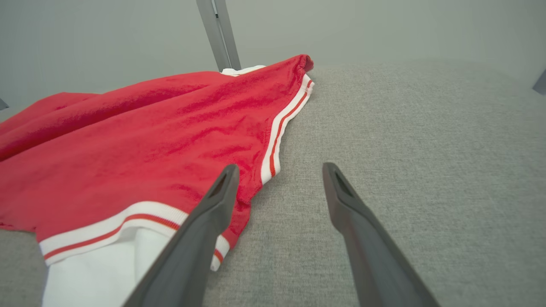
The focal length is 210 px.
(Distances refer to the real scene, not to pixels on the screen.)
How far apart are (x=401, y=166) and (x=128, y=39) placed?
0.797 metres

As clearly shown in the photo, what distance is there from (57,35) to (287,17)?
724 mm

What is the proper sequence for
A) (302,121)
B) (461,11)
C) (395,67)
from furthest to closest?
(461,11) → (395,67) → (302,121)

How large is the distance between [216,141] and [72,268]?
13.9cm

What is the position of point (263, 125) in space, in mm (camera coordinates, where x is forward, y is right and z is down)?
(213, -9, -27)

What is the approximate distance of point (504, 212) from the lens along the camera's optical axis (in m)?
0.136

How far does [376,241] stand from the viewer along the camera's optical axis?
66 mm

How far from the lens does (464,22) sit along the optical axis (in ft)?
1.735

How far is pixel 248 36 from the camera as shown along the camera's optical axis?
61.1 centimetres

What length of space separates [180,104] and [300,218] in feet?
0.612

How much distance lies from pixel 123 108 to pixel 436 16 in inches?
28.89

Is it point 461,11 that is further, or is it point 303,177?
point 461,11

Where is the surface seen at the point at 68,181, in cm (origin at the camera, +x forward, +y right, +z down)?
(18.9, -18.9, 2.6)

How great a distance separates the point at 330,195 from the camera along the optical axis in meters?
0.091

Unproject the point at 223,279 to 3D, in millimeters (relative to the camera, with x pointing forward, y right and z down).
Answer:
(128, -30, 78)

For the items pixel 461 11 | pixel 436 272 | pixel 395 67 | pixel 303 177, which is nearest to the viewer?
pixel 436 272

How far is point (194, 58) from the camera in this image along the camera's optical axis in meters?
0.656

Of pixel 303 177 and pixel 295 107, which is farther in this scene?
pixel 295 107

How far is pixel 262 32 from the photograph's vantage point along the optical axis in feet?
1.968

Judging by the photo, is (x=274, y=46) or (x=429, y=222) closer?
(x=429, y=222)

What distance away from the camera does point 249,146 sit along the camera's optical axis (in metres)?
0.197

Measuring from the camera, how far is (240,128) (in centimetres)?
21.8

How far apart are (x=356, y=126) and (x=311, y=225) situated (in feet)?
0.380
